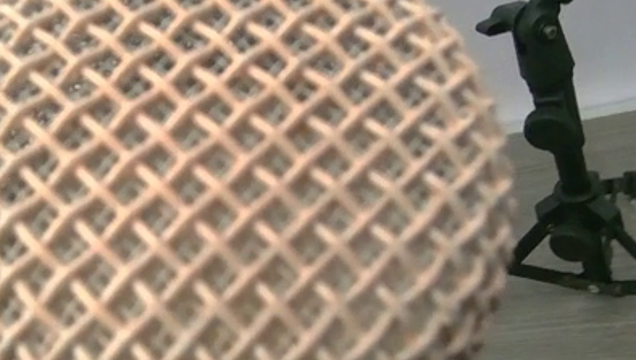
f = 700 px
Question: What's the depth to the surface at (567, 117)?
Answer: Depth: 12.9 in.

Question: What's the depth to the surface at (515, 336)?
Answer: Depth: 16.7 in.

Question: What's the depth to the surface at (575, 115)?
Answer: Depth: 13.1 in.

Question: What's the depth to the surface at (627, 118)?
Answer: Depth: 20.9 in.

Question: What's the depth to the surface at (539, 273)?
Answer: Depth: 17.5 in.

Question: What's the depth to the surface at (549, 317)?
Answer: Depth: 16.8 in.

